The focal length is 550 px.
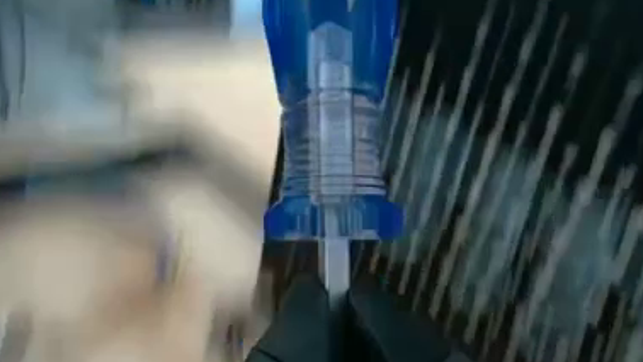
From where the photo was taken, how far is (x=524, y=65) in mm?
276

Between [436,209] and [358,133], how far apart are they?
0.227 m

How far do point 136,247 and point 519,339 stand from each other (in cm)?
39.4

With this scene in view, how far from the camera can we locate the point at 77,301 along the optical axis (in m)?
0.467

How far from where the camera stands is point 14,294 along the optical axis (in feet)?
1.502

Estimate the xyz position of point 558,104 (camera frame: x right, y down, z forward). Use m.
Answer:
(0.112, -0.036, 0.268)

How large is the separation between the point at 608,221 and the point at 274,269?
0.259 meters

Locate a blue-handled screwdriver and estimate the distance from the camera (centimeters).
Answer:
(330, 65), 10.4 centimeters

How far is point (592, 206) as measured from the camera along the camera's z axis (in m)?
0.263

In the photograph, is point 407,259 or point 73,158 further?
point 73,158

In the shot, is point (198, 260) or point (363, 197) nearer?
point (363, 197)

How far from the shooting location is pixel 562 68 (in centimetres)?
26.5

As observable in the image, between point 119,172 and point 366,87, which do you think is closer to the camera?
point 366,87

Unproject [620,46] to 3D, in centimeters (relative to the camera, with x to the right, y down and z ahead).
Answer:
(12.9, -5.8, 24.8)

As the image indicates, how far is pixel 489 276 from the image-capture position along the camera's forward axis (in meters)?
0.305

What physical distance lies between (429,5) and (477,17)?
29 millimetres

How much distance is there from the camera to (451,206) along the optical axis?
0.314 meters

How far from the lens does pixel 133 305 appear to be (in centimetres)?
47.6
